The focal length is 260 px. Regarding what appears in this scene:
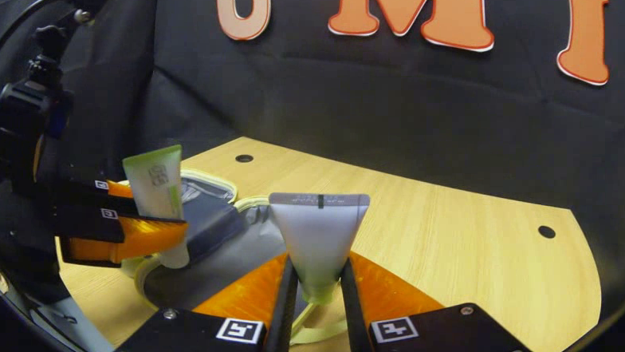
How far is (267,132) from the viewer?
0.753m

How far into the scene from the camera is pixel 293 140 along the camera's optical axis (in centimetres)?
72.2

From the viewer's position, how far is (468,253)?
1.270ft

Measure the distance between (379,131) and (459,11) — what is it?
0.362 meters

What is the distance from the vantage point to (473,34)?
0.346 m

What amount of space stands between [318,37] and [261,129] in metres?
0.362

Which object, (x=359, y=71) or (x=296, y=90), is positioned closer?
(x=359, y=71)

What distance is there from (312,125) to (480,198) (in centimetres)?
48.2

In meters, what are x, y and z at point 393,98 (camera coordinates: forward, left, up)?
(0.516, -0.178, 0.187)

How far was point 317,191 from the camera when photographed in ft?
1.897

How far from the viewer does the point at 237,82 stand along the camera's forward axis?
2.291 feet

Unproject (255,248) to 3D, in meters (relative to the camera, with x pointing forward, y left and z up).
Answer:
(0.404, 0.093, -0.138)

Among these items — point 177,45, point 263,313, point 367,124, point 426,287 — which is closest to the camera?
point 263,313

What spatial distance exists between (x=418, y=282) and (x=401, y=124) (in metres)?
0.379

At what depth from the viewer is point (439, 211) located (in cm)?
50.2

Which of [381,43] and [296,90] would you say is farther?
[296,90]

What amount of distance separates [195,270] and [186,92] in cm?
74.6

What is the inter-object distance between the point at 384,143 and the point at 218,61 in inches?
22.46

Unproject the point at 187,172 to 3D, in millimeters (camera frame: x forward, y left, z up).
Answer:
(487, 257, 1)

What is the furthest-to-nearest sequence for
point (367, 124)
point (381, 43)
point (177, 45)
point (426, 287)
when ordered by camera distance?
point (177, 45) > point (367, 124) > point (381, 43) > point (426, 287)

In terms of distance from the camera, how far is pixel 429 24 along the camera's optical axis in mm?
379

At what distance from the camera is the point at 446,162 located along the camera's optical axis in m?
0.540

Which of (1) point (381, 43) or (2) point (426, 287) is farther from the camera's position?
(1) point (381, 43)
